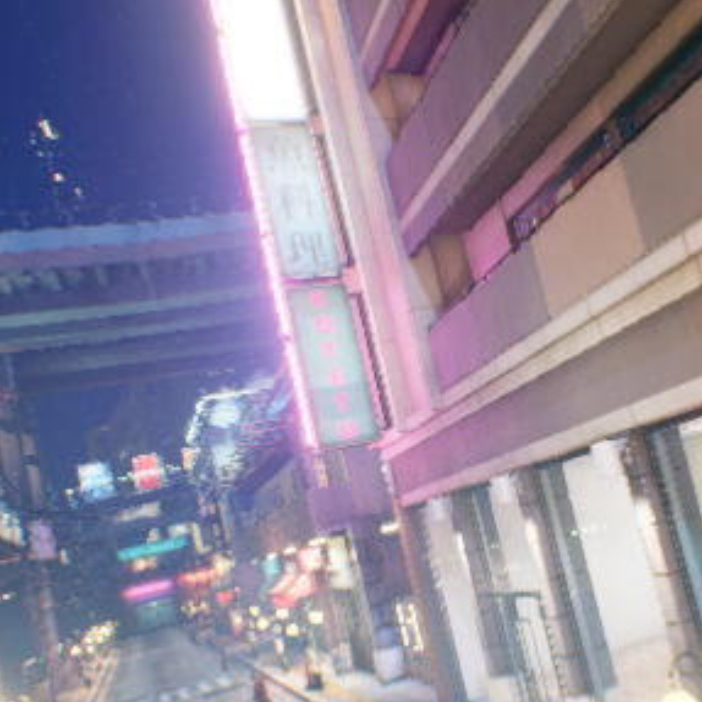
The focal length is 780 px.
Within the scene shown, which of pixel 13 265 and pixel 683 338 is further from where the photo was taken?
pixel 13 265

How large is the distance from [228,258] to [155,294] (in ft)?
18.4

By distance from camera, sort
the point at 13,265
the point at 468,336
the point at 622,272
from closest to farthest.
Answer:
the point at 622,272, the point at 468,336, the point at 13,265

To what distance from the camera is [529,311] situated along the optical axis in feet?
32.7

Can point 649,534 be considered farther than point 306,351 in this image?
No

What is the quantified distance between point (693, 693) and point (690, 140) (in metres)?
5.86

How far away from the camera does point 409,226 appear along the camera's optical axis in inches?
531

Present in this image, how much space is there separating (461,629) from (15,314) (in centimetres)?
4548

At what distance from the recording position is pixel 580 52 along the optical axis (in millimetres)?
9290

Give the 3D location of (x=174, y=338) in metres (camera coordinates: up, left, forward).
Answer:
(0.70, 15.12, 73.91)

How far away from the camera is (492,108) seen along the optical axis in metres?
10.3

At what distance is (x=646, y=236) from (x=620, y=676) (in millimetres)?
10215

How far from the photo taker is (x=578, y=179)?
11.5m

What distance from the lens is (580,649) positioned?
416 inches

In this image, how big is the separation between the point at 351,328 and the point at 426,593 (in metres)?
5.77

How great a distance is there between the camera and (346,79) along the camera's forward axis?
16047 millimetres

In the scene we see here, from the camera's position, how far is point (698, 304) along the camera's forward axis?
7.26 metres

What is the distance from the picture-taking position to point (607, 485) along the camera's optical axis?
17.9m

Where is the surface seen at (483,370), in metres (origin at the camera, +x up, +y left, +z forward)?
(-0.32, -2.02, 11.50)

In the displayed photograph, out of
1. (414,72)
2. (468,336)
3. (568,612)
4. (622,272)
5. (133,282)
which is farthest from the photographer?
(133,282)

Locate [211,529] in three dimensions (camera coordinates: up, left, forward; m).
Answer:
(-9.99, 7.37, 43.95)

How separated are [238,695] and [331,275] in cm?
1628

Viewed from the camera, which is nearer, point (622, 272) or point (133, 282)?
point (622, 272)
